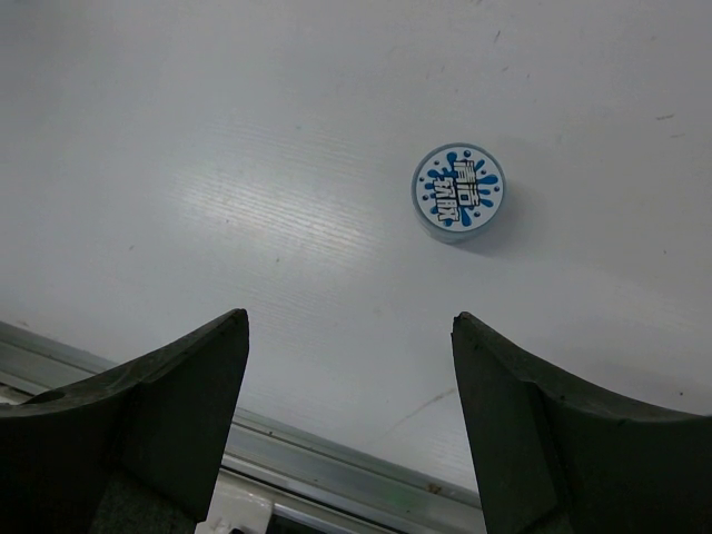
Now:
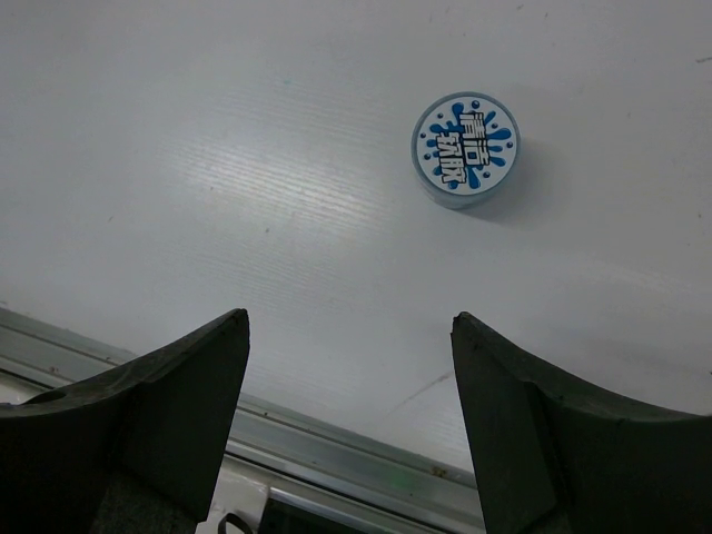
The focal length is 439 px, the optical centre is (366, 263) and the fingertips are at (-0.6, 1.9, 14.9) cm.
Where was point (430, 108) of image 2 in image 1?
[427, 156]
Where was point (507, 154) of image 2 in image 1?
[495, 196]
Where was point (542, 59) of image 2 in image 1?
[525, 115]
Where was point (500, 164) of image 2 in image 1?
[488, 205]
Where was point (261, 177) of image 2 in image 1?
[274, 212]
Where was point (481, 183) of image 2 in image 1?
[472, 221]
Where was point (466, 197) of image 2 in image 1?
[459, 233]
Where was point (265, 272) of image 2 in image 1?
[274, 298]
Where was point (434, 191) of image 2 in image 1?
[431, 228]
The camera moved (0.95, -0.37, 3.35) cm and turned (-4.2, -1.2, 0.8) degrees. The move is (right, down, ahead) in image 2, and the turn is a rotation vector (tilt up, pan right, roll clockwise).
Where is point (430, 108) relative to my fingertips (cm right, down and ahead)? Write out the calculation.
Same point in image 1: (427, 156)
Lens distortion: small
Corrected for the turn = (427, 156) rotated by (4.2, 1.2, -0.8) degrees = (436, 120)
Parallax in y = 120 − 108 = 12 px
Pixels from centre = 120 − 263 = -143 px
Depth = (focal length × move down − pixels from centre × move ahead) ÷ parallax = (439 × (-0.37) − (-143) × 3.35) ÷ 12 = (-162.43 − (-479.05)) ÷ 12 = 316.62 ÷ 12 = 26.4 cm
Right of the camera = (x − centre x) × depth ÷ focal length = (430 − 366) × 26.4 ÷ 439 = 3.8 cm
Down from the camera = (y − centre y) × depth ÷ focal length = (108 − 263) × 26.4 ÷ 439 = -9.3 cm
Offset = (right, down, depth) − fingertips = (3.8, -9.3, 26.4) − (-0.6, 1.9, 14.9) = (4.4, -11.2, 11.5) cm
Would the fingertips close on that exact spot? no
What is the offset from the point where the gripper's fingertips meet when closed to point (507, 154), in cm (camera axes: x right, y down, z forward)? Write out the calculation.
Same point in image 1: (495, 196)
Lens distortion: small
Corrected for the turn = (495, 196) rotated by (4.2, 1.2, -0.8) degrees = (506, 160)
Parallax in y = 160 − 154 = 6 px, too small to triangulate
Depth by eye ≈ 25.3 cm
Right of the camera = (x − centre x) × depth ÷ focal length = (507 − 366) × 25.3 ÷ 439 = 8.1 cm
Down from the camera = (y − centre y) × depth ÷ focal length = (154 − 263) × 25.3 ÷ 439 = -6.3 cm
Offset = (right, down, depth) − fingertips = (8.1, -6.3, 25.3) − (-0.6, 1.9, 14.9) = (8.7, -8.2, 10.4) cm
Would the fingertips close on that exact spot? no
